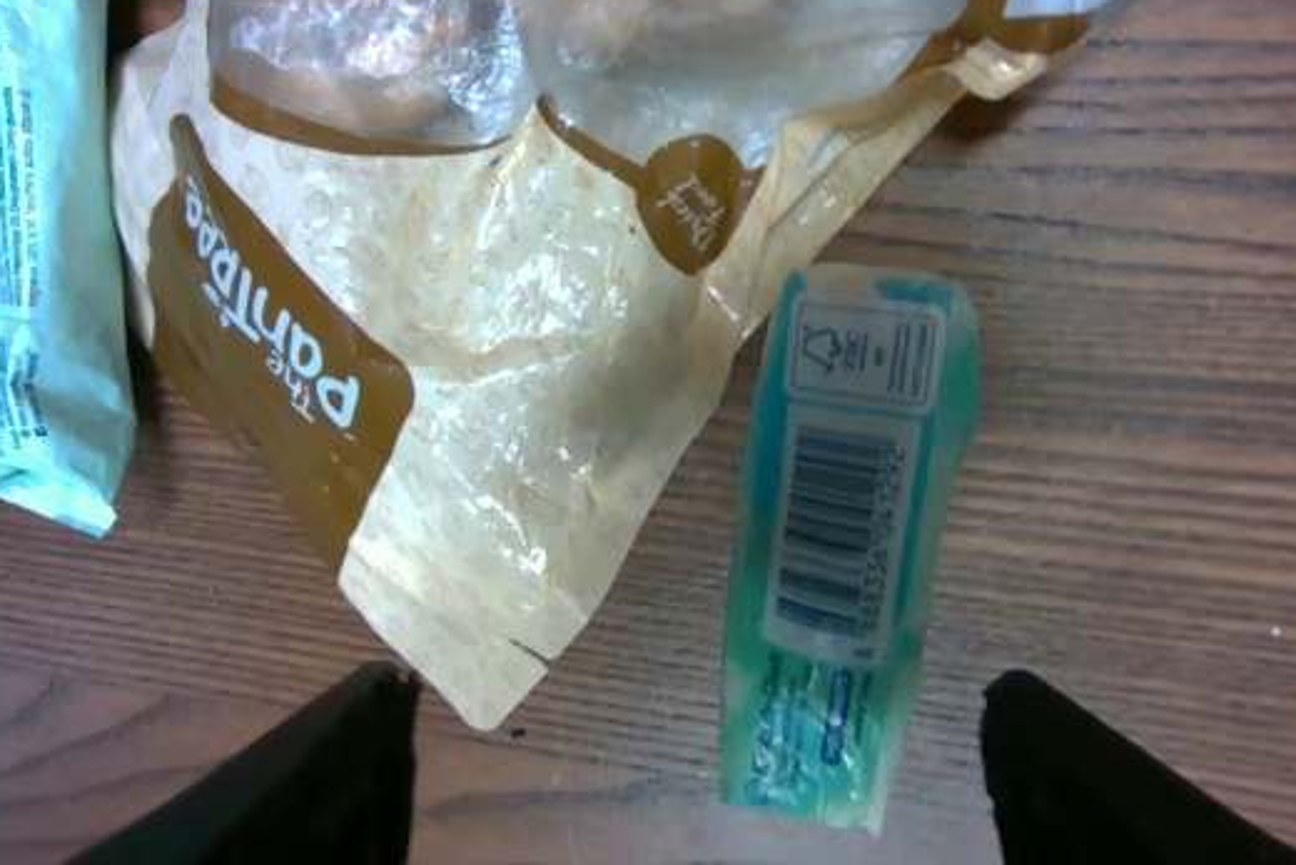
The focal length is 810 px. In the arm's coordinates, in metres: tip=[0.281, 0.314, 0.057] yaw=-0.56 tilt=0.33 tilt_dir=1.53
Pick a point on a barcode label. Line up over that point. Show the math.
Barcode label: pixel (846, 452)
Going straight down, the gripper lands at: (736, 659)
Gap right in the picture ≈ 0.013 m
Gap up in the picture ≈ 0.030 m
Picture right, in the arm's axes = (cos(yaw), sin(yaw)) = (cos(-0.56), sin(-0.56)) = (0.847, -0.531)
Picture up, in the arm's axes = (-sin(yaw), cos(yaw)) = (0.531, 0.847)
Move = gap right * picture right + gap up * picture up = 0.013 * (0.847, -0.531) + 0.030 * (0.531, 0.847) = (0.027, 0.019) m
New position = tip + move = (0.281, 0.314) + (0.027, 0.019) = (0.308, 0.333) m
Length of the move = sqrt(0.027^2 + 0.019^2) = 0.033 m
Already lined up (within 0.02 m)? 0.033 >= 0.02, so no
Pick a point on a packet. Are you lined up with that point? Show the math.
Packet: pixel (447, 307)
Going straight down, the gripper lands at: (736, 659)
Gap right in the picture ≈ -0.051 m
Gap up in the picture ≈ 0.046 m
Picture right, in the arm's axes = (cos(yaw), sin(yaw)) = (cos(-0.56), sin(-0.56)) = (0.847, -0.531)
Picture up, in the arm's axes = (-sin(yaw), cos(yaw)) = (0.531, 0.847)
Move = gap right * picture right + gap up * picture up = -0.051 * (0.847, -0.531) + 0.046 * (0.531, 0.847) = (-0.019, 0.066) m
New position = tip + move = (0.281, 0.314) + (-0.019, 0.066) = (0.262, 0.380) m
Length of the move = sqrt((-0.019)^2 + 0.066^2) = 0.069 m
Lined up (within 0.02 m)? 0.069 >= 0.02, so no
